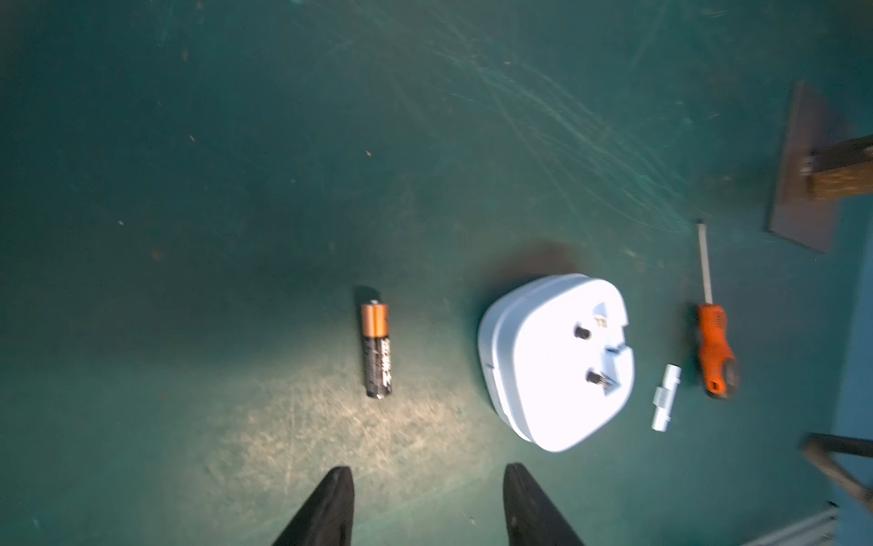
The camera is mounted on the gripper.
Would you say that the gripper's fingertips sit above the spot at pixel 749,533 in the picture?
yes
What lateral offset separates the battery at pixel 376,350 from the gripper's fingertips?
left by 2.9 cm
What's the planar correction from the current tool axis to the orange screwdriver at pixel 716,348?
right by 24.9 cm, down by 7.0 cm
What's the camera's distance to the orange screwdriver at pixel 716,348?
26.5 cm
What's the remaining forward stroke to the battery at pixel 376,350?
7.0 cm
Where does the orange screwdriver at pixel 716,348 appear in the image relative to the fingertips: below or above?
above
